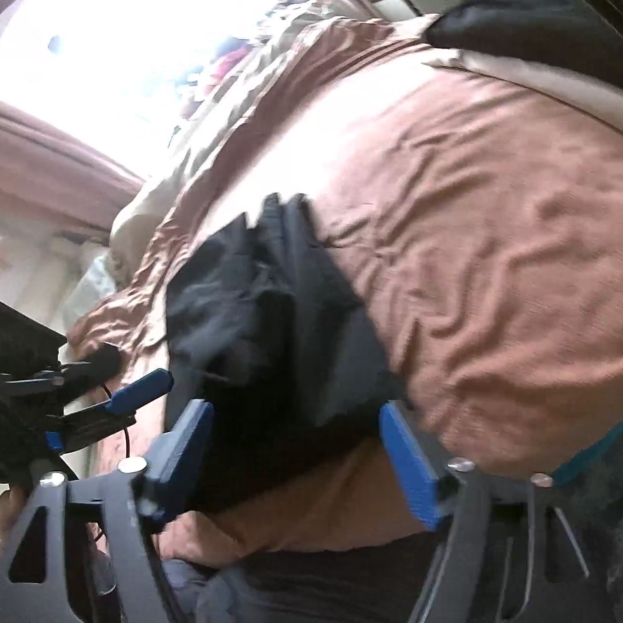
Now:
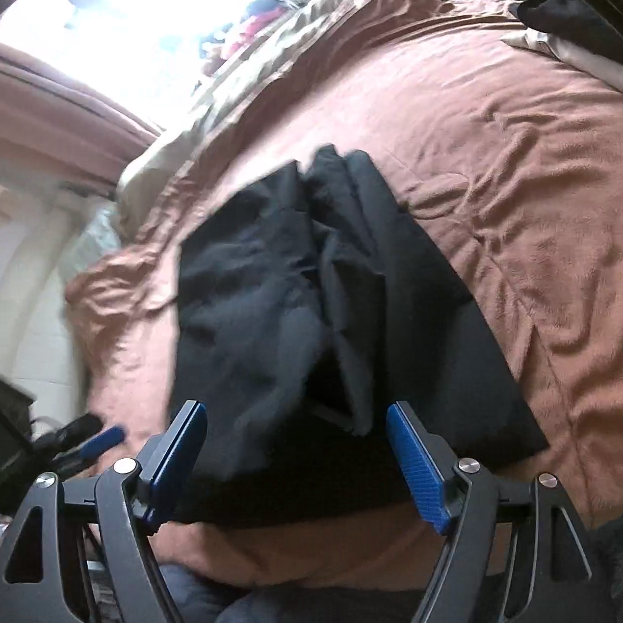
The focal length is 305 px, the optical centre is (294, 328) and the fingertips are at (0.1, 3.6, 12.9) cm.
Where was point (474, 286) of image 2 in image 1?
[372, 295]
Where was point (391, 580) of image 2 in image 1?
[336, 542]
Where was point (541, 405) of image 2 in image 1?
[422, 380]
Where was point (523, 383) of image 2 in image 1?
[406, 365]
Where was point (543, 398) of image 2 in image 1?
[424, 374]
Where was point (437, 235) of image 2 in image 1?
[349, 259]
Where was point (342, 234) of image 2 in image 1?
[272, 269]
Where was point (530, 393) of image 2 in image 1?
[413, 372]
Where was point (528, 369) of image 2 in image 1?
[412, 353]
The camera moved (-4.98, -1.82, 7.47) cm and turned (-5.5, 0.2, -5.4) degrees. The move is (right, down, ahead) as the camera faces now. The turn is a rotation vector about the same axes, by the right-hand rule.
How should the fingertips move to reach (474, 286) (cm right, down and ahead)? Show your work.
In image 1: (372, 295)
Lens distortion: too large to triangulate
Estimated depth ≈ 17.6 cm
Right of the camera ≈ 12.0 cm
Down from the camera ≈ -2.8 cm
From the fingertips = (right, down, depth) - fingertips = (12.0, -2.8, 17.6) - (0.1, 3.6, 12.9) = (11.9, -6.4, 4.7) cm
Between the fingers? no
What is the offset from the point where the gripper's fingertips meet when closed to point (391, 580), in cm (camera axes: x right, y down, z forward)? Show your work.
In image 1: (336, 542)
Lens distortion: too large to triangulate
Estimated depth ≈ 14.6 cm
Right of the camera ≈ 6.6 cm
Down from the camera ≈ 17.2 cm
From the fingertips = (right, down, depth) - fingertips = (6.6, 17.2, 14.6) - (0.1, 3.6, 12.9) = (6.5, 13.6, 1.7) cm
Between the fingers? no
